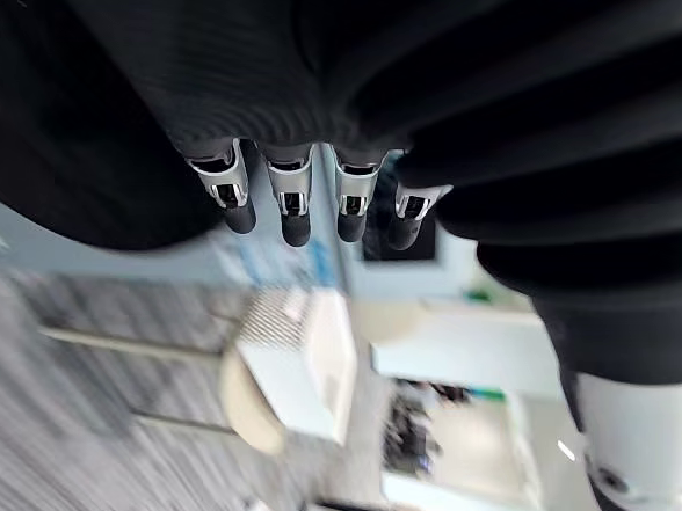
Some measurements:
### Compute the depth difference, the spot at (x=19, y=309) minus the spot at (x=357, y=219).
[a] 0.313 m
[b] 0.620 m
b

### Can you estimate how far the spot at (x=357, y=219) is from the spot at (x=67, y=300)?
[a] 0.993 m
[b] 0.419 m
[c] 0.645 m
a

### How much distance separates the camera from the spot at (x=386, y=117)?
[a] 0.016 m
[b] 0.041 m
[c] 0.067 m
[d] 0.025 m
c

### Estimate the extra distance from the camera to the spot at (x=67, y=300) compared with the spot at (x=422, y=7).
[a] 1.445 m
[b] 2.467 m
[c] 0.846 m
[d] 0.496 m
c

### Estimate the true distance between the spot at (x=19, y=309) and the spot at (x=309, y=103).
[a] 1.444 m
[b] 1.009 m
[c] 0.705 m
b

